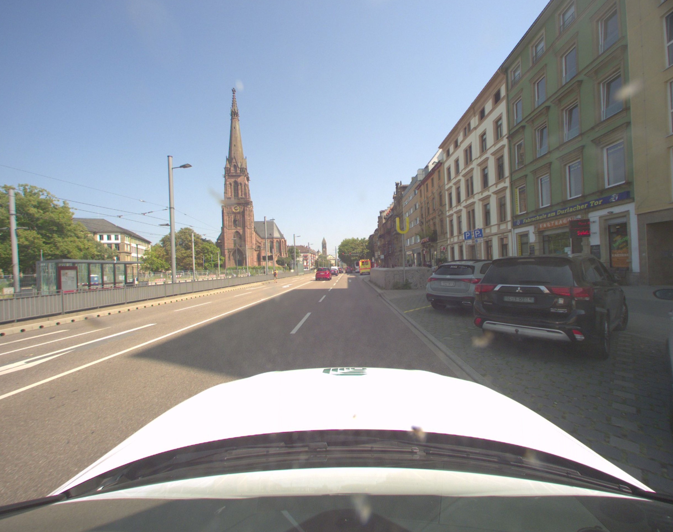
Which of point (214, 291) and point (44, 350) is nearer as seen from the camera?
point (44, 350)

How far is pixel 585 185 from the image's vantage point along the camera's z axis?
48.8ft

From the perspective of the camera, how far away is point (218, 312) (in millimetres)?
9990

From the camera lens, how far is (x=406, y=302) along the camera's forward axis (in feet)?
36.7

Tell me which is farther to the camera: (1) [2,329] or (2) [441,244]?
(2) [441,244]

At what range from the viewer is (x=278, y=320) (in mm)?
8054

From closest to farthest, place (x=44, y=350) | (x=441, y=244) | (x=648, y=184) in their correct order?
(x=44, y=350), (x=648, y=184), (x=441, y=244)

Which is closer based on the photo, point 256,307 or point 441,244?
point 256,307

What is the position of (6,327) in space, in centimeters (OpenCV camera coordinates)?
(-1041, 193, 868)

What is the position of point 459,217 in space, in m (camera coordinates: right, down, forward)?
(14.85, -5.80, 32.16)

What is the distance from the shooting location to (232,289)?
2409cm

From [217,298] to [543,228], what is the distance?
2191 cm

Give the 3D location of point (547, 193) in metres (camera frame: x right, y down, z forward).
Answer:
(16.76, -5.67, 21.03)

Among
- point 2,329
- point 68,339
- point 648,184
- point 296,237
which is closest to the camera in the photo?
point 68,339

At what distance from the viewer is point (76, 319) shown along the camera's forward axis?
10404mm

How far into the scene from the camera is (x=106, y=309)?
1223 centimetres

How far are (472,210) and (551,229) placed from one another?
10912mm

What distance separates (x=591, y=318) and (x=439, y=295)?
4.44 metres

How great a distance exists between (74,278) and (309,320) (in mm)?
24025

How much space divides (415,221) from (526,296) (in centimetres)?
5046

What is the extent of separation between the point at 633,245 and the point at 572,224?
103 inches

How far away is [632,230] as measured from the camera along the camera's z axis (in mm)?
12475

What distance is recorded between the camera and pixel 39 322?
9.59m
